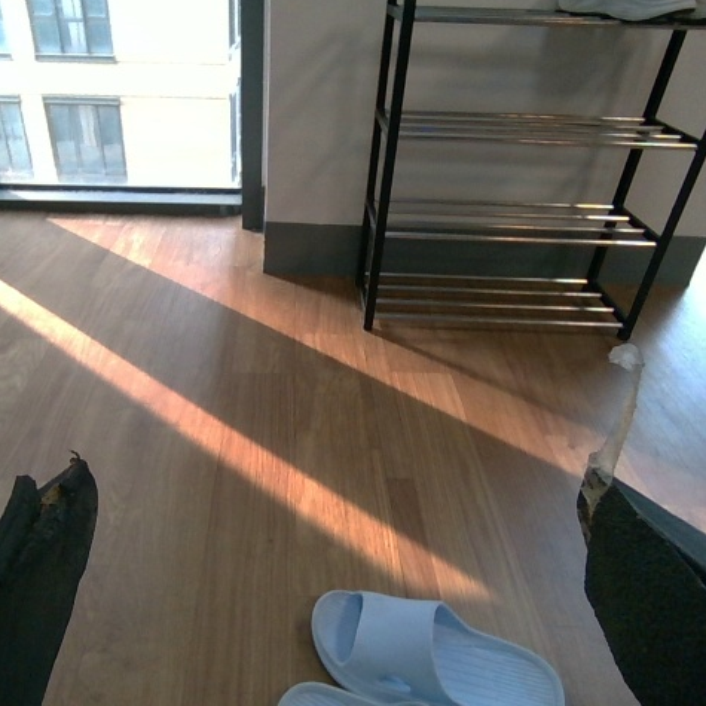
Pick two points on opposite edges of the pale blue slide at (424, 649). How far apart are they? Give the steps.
Real size: about 21.3 cm
Edges: (315, 644), (538, 655)
Size in pixels = sqrt((538 - 315)^2 + (655 - 644)^2) = 223 px
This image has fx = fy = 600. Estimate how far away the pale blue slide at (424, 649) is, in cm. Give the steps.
Depth = focal length * real size / size in pixels = 600 * 21.3 / 223 = 57.3 cm
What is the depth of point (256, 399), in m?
0.92
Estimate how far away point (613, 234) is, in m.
1.17
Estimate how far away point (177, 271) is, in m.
1.30
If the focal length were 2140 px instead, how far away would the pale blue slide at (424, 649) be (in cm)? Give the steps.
Depth = focal length * real size / size in pixels = 2140 * 21.3 / 223 = 204.4 cm
